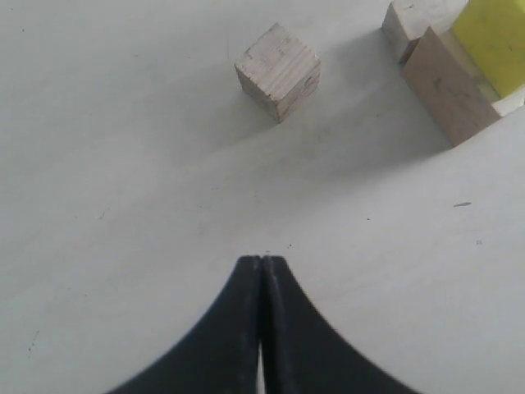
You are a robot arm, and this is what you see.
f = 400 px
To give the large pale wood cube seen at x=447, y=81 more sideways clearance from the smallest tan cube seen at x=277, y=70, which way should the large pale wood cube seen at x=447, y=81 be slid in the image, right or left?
right
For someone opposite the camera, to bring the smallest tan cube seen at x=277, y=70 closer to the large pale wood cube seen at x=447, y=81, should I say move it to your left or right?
left
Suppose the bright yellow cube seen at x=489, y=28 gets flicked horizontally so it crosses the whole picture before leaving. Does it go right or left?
left
